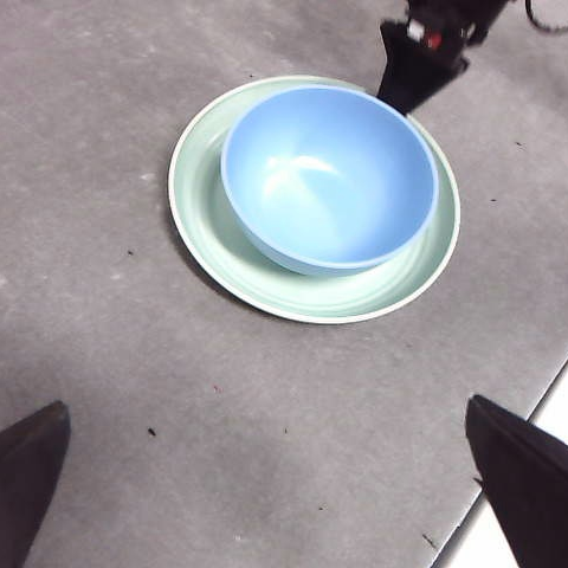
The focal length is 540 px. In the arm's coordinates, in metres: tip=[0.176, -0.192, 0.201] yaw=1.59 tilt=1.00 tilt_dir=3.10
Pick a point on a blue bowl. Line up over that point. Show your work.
Blue bowl: pixel (330, 176)
Going straight down, the gripper lands at: (237, 562)
Offset right in the image: about 0.059 m
Offset up in the image: about 0.256 m
Image right, in the arm's axes = (cos(yaw), sin(yaw)) = (cos(1.59), sin(1.59)) = (-0.019, 1.000)
Image up, in the arm's axes = (-sin(yaw), cos(yaw)) = (-1.000, -0.019)
Move = offset right * image right + offset up * image up = 0.059 * (-0.019, 1.000) + 0.256 * (-1.000, -0.019) = (-0.257, 0.054) m
Target = tip + move = (0.176, -0.192) + (-0.257, 0.054) = (-0.081, -0.138) m
Length of the move = sqrt((-0.257)^2 + 0.054^2) = 0.263 m
Lined up already (within 0.02 m)? 0.263 >= 0.02, so no
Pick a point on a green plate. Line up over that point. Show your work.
Green plate: pixel (368, 295)
Going straight down, the gripper lands at: (237, 562)
Offset right in the image: about 0.080 m
Offset up in the image: about 0.156 m
Image right, in the arm's axes = (cos(yaw), sin(yaw)) = (cos(1.59), sin(1.59)) = (-0.019, 1.000)
Image up, in the arm's axes = (-sin(yaw), cos(yaw)) = (-1.000, -0.019)
Move = offset right * image right + offset up * image up = 0.080 * (-0.019, 1.000) + 0.156 * (-1.000, -0.019) = (-0.158, 0.077) m
Target = tip + move = (0.176, -0.192) + (-0.158, 0.077) = (0.018, -0.115) m
Length of the move = sqrt((-0.158)^2 + 0.077^2) = 0.176 m
Lined up already (within 0.02 m)? 0.176 >= 0.02, so no
